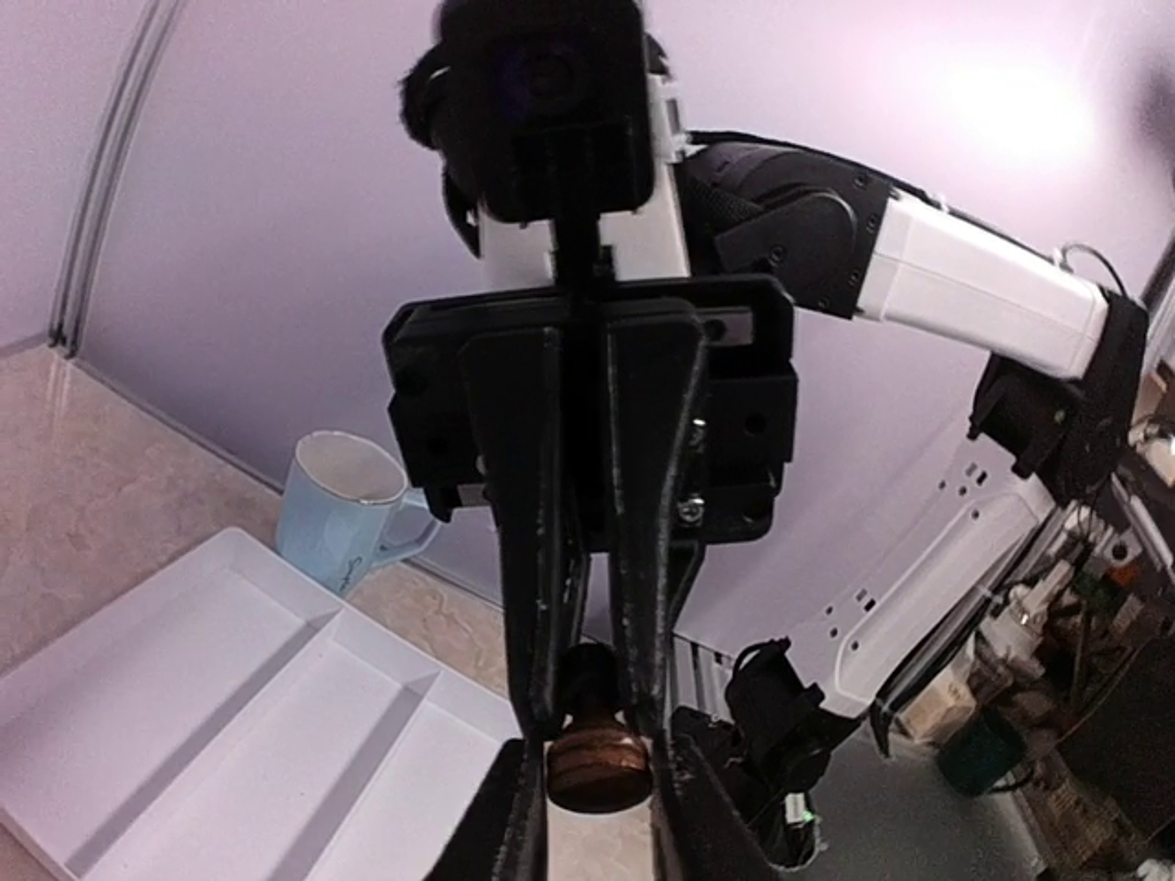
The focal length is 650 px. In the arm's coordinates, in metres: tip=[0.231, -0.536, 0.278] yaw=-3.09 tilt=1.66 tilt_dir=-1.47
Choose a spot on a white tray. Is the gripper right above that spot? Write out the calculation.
White tray: at (230, 725)
Spot straight below the gripper: (597, 762)
Error right in the picture ≈ -0.104 m
Error up in the picture ≈ 0.167 m
Picture right, in the arm's axes = (cos(yaw), sin(yaw)) = (cos(-3.09), sin(-3.09)) = (-0.999, -0.052)
Picture up, in the arm's axes = (-sin(yaw), cos(yaw)) = (0.052, -0.999)
Move = error right * picture right + error up * picture up = -0.104 * (-0.999, -0.052) + 0.167 * (0.052, -0.999) = (0.113, -0.161) m
Goal = tip + move = (0.231, -0.536) + (0.113, -0.161) = (0.344, -0.697) m
Distance to move = sqrt(0.113^2 + (-0.161)^2) = 0.197 m
Lined up (within 0.02 m)? 0.197 >= 0.02, so no
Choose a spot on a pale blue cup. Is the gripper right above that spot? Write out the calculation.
Pale blue cup: at (349, 494)
Spot straight below the gripper: (597, 762)
Error right in the picture ≈ -0.102 m
Error up in the picture ≈ 0.319 m
Picture right, in the arm's axes = (cos(yaw), sin(yaw)) = (cos(-3.09), sin(-3.09)) = (-0.999, -0.052)
Picture up, in the arm's axes = (-sin(yaw), cos(yaw)) = (0.052, -0.999)
Move = error right * picture right + error up * picture up = -0.102 * (-0.999, -0.052) + 0.319 * (0.052, -0.999) = (0.118, -0.313) m
Goal = tip + move = (0.231, -0.536) + (0.118, -0.313) = (0.349, -0.849) m
Distance to move = sqrt(0.118^2 + (-0.313)^2) = 0.335 m
Lined up (within 0.02 m)? 0.335 >= 0.02, so no
